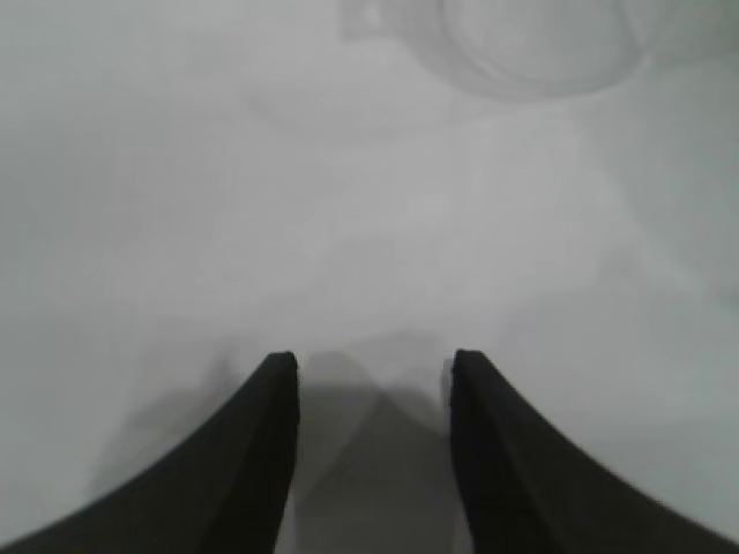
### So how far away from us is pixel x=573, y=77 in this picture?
0.165 m.

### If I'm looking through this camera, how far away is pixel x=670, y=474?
0.130 m.

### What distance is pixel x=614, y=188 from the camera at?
0.153 m.

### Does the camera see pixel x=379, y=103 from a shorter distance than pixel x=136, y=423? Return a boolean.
False

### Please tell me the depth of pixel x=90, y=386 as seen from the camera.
0.141 m.

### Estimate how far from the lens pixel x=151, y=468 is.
0.080 m.

